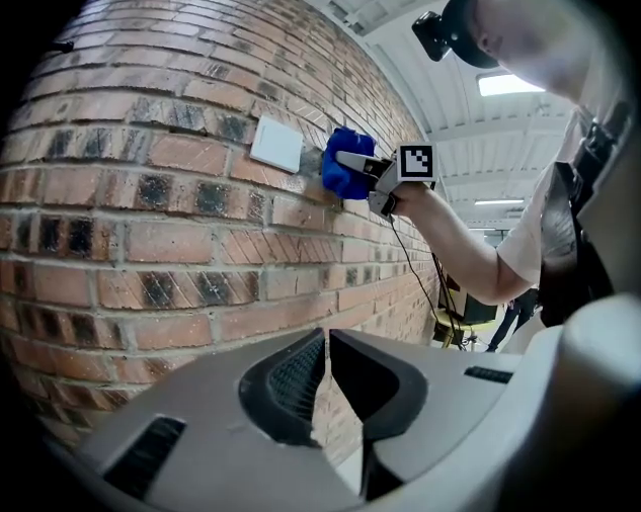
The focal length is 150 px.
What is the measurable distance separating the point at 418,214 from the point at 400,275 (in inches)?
17.42

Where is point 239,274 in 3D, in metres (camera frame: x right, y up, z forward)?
(-0.119, -0.028, 0.210)

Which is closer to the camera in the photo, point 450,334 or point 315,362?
point 315,362

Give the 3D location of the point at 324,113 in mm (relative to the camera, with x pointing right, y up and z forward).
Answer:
(8, 355, 297)

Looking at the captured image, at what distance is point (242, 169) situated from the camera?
0.657ft

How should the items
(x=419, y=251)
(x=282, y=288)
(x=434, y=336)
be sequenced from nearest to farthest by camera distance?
1. (x=282, y=288)
2. (x=419, y=251)
3. (x=434, y=336)

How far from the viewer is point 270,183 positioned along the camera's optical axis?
0.763ft

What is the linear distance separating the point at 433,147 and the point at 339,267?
0.30 metres

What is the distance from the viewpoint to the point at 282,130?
0.22 metres

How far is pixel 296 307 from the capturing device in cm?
28.0

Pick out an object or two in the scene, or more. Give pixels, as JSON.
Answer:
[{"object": "thin cable", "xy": [410, 265]}]

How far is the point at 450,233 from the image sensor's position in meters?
0.23

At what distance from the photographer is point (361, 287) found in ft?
1.38

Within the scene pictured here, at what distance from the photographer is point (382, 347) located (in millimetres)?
73

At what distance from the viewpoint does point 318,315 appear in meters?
0.32

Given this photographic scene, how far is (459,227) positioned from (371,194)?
18.0 centimetres

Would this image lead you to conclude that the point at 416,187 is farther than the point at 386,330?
No

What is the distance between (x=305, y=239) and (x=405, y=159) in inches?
8.75
